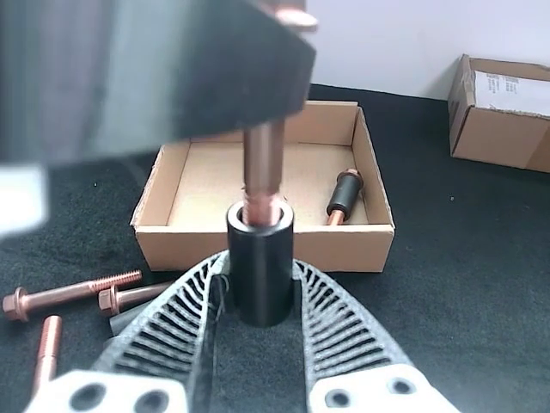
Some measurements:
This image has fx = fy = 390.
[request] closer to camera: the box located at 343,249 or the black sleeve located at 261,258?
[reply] The black sleeve, by the look of it.
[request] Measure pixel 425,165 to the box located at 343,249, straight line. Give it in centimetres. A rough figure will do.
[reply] Somewhere around 15 centimetres.
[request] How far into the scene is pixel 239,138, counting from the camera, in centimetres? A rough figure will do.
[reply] Looks like 36 centimetres.
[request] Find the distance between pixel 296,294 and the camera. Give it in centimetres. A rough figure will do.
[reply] 12 centimetres.
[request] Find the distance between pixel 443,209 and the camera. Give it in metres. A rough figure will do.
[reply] 0.31 metres, roughly.
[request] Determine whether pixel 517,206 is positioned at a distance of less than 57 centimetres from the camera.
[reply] Yes
